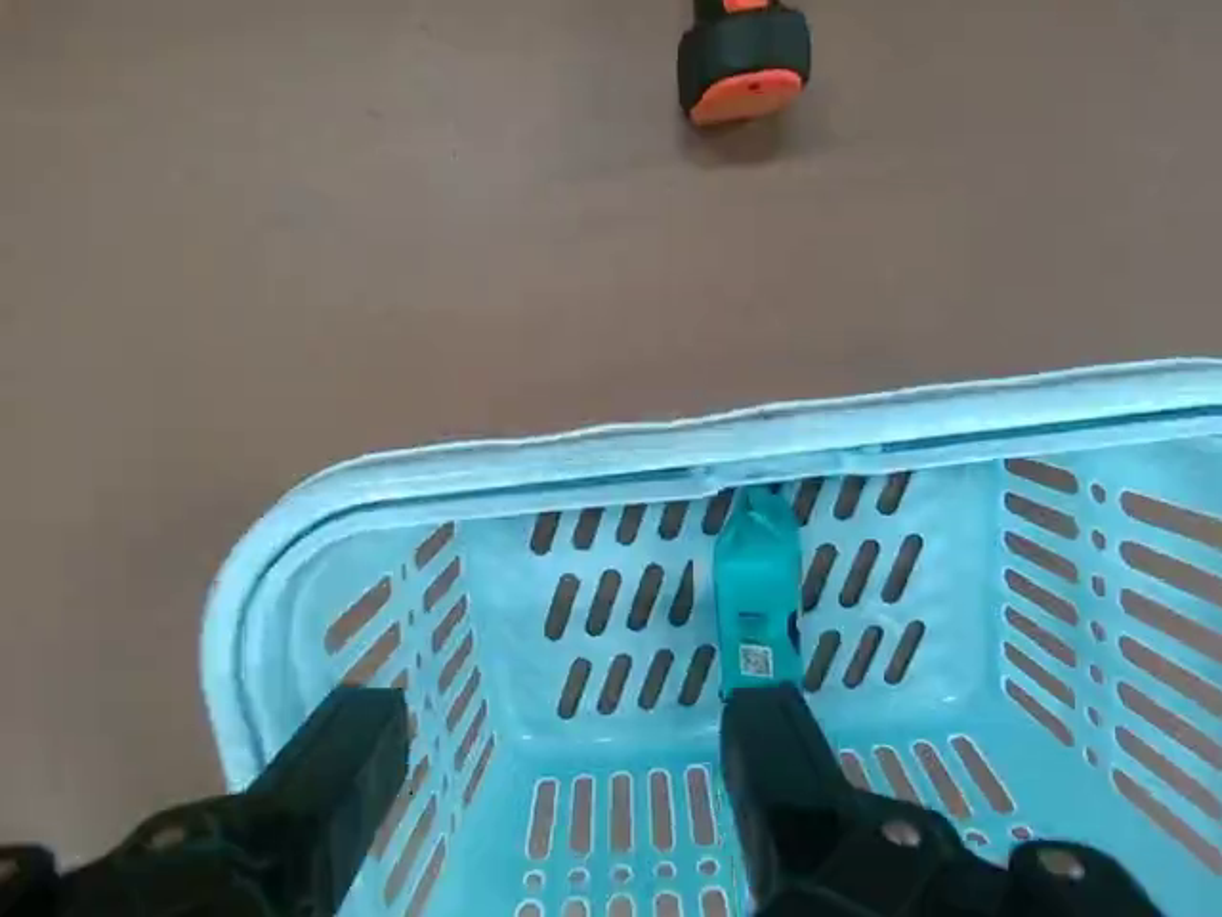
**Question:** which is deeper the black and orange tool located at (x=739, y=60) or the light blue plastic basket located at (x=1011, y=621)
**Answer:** the light blue plastic basket

